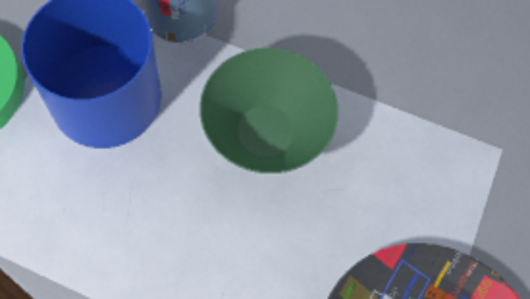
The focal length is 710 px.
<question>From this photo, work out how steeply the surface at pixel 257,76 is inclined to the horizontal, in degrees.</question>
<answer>Approximately 56°</answer>
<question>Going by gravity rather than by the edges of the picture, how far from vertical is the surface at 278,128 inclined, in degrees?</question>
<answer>Approximately 90°</answer>
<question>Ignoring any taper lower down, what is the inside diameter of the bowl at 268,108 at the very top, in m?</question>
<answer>Approximately 0.107 meters</answer>
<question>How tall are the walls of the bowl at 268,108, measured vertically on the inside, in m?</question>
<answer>Approximately 0.046 meters</answer>
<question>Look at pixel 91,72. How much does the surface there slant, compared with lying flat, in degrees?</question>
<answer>Approximately 0°</answer>
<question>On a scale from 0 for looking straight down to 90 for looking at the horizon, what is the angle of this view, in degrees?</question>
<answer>Approximately 22°</answer>
